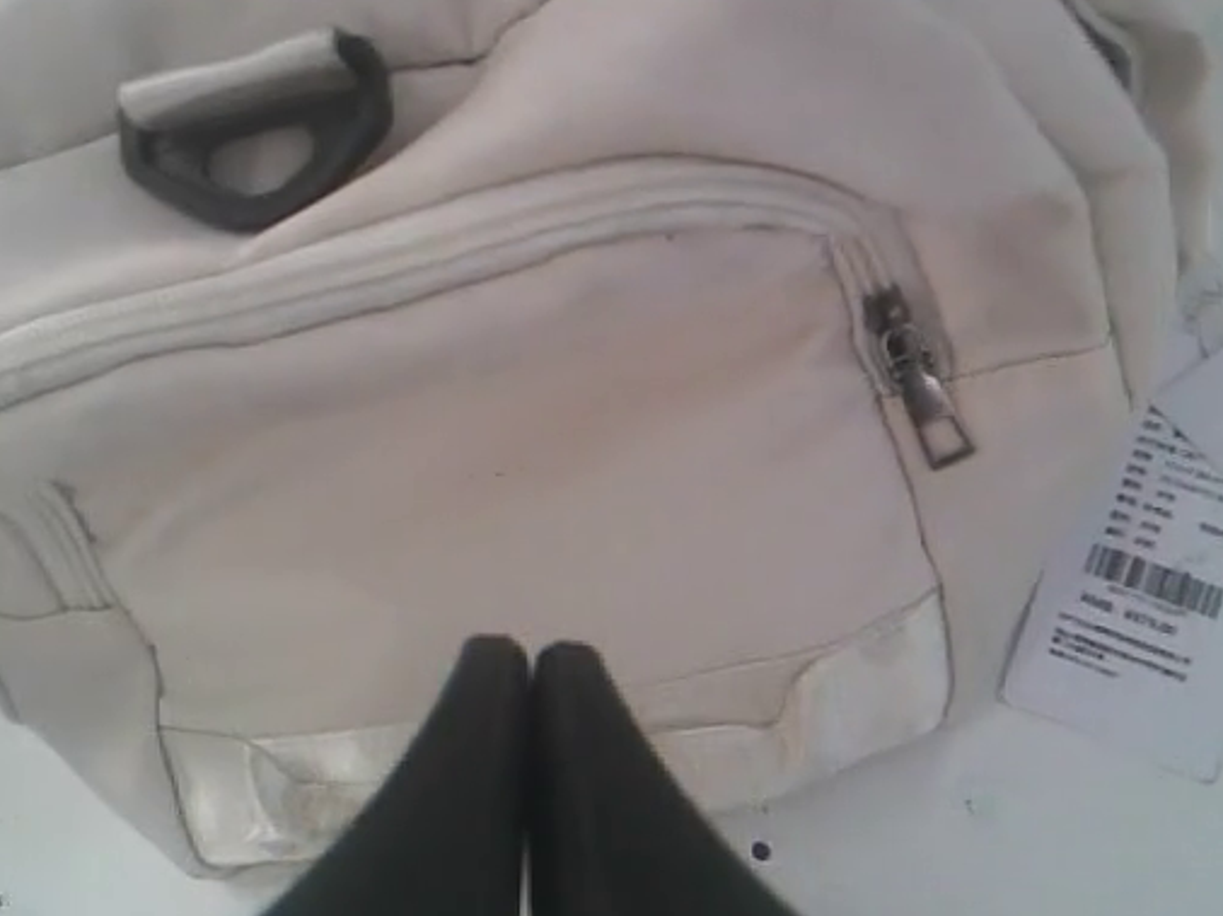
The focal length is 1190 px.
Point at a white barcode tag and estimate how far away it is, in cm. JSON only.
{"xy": [1139, 646], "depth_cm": 29.0}
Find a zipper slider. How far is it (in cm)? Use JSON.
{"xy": [946, 436], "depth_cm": 23.7}
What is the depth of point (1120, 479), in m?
0.30
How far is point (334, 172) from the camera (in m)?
0.19
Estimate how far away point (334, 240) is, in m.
0.18
